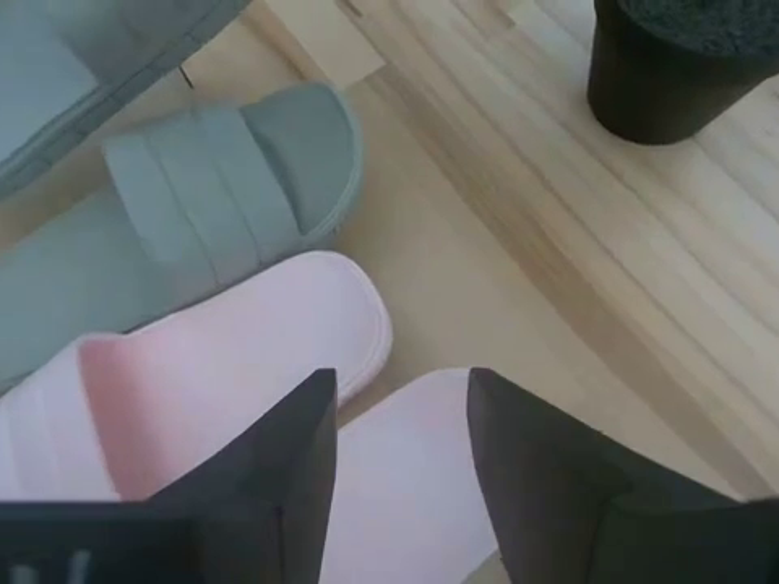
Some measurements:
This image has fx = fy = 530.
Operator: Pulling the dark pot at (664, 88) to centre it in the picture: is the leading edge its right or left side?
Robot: left
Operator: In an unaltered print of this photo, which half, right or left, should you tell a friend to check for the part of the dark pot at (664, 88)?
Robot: right
